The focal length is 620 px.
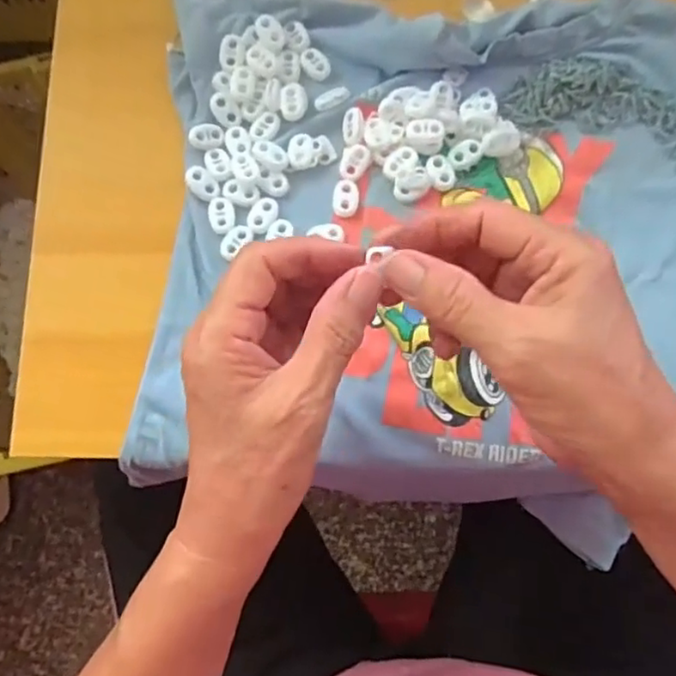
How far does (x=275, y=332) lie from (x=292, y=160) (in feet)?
0.432

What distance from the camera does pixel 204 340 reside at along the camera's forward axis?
0.782ft

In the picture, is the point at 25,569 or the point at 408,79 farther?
the point at 25,569

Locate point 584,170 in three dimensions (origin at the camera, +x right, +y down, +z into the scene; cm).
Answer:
(14.7, -10.0, 37.2)

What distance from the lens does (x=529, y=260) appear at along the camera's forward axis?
0.242m

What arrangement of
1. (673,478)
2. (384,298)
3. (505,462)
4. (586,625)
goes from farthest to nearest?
1. (586,625)
2. (505,462)
3. (384,298)
4. (673,478)

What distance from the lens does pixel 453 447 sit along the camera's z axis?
0.338m

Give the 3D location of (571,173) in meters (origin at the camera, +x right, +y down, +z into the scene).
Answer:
(0.139, -0.098, 0.372)

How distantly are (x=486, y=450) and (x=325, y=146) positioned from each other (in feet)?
0.665

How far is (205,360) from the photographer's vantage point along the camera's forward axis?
0.237 m

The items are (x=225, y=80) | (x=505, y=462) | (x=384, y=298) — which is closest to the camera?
(x=384, y=298)

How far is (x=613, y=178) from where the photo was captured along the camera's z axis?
37.0 centimetres

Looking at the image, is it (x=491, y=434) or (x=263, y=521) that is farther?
(x=491, y=434)

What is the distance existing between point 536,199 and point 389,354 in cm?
12.7

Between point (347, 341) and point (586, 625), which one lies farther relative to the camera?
point (586, 625)

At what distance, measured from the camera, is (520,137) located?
0.375m

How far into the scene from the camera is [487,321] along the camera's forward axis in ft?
0.761

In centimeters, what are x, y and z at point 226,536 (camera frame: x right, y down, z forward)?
(-4.3, 7.7, 23.8)

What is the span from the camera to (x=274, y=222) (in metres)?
0.363

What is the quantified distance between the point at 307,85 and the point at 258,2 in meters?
0.062

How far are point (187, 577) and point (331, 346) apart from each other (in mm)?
106

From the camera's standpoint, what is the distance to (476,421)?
343 millimetres

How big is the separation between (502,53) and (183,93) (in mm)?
197
